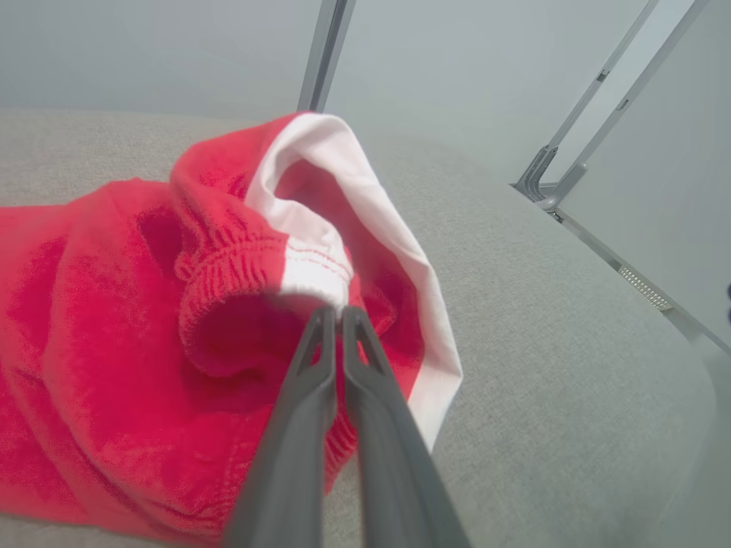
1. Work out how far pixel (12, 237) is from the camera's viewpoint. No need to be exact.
16 cm
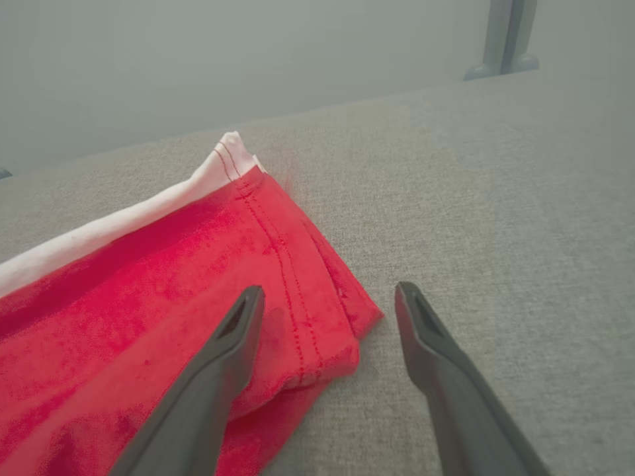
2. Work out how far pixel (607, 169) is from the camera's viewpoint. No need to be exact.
15 cm
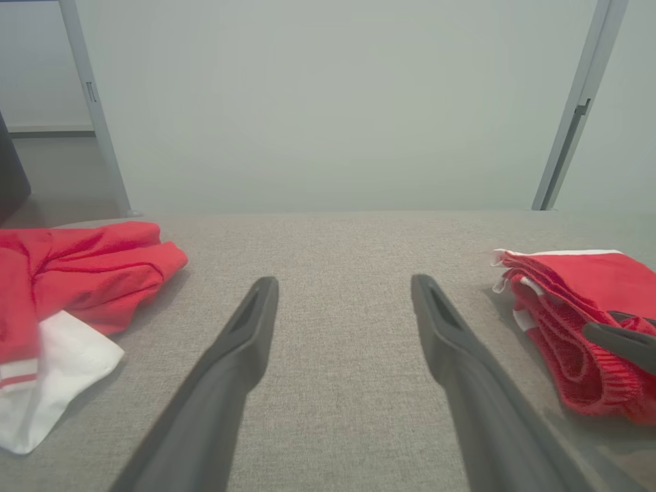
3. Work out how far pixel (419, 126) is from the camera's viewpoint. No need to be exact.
71 cm
